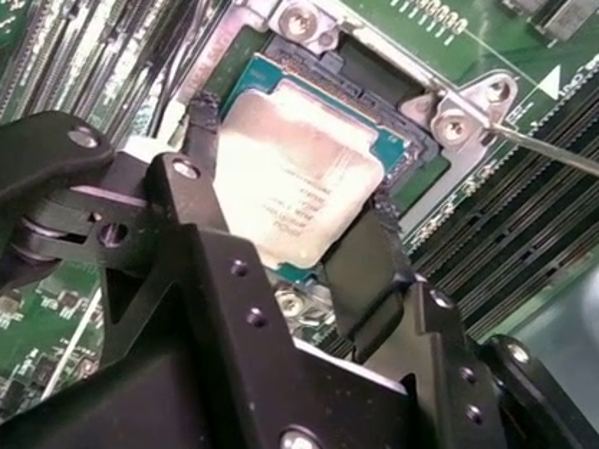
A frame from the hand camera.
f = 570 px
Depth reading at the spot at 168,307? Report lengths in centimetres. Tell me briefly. The depth is 9cm.
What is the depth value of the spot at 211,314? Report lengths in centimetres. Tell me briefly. The camera is 7cm from the spot at 211,314.
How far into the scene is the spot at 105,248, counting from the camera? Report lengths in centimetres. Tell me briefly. I'd say 10cm.
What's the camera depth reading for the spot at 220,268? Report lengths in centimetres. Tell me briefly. It's 8cm away.
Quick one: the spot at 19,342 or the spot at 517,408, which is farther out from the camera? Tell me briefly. It's the spot at 19,342.
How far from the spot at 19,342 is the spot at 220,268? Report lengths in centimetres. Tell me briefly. Straight line: 14cm.
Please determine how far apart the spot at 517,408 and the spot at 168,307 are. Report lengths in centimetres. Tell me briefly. They're about 7cm apart.
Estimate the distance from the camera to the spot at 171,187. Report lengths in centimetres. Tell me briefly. Roughly 10cm.
